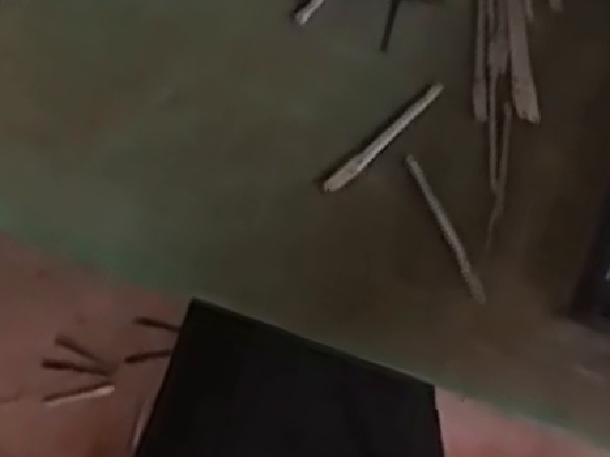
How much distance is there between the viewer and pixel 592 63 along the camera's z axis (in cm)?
44.2

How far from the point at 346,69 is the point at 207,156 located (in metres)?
0.071

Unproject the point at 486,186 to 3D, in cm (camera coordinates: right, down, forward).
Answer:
(7.7, -1.8, 43.4)

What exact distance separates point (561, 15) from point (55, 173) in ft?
0.751

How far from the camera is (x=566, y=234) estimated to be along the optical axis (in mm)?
429

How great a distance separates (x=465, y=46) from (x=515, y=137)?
0.153ft

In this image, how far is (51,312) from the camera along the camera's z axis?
1046mm

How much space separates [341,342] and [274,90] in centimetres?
11.3

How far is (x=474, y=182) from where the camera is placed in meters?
0.435

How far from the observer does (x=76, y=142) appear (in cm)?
45.4

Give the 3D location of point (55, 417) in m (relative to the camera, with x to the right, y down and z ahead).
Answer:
(-0.237, 0.179, 1.041)

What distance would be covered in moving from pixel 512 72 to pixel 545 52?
17 millimetres

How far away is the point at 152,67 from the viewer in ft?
1.509

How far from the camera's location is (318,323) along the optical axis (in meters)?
0.428

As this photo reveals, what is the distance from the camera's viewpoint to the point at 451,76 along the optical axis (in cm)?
44.6

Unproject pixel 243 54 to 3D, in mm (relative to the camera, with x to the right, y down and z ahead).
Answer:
(-27, -77, 458)

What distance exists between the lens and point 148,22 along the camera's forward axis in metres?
0.463
